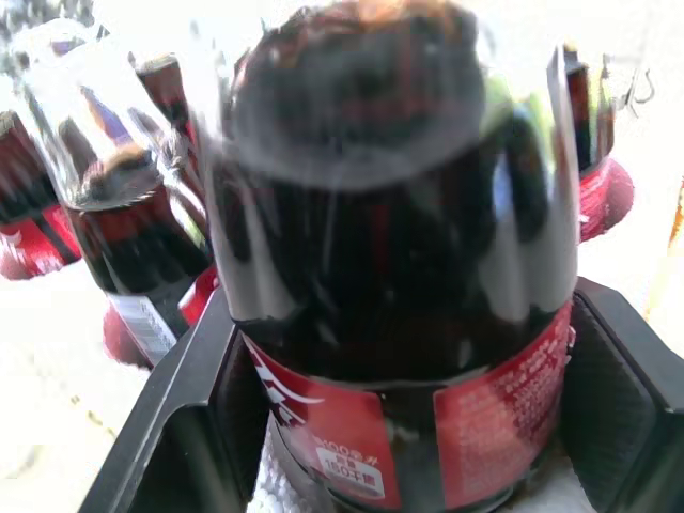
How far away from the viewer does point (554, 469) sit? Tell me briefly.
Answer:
Roughly 2.8 in from the viewpoint.
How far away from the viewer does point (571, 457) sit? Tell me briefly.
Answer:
Roughly 2.7 in from the viewpoint.
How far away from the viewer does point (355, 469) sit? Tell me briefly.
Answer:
Roughly 2.4 in from the viewpoint.
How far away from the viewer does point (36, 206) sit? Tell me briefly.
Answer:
Roughly 6.2 in from the viewpoint.
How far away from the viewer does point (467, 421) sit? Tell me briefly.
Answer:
Roughly 2.2 in from the viewpoint.
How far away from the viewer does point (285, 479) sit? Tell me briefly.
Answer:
Roughly 3.1 in from the viewpoint.
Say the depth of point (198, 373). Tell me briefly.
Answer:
It's about 2.4 in away.
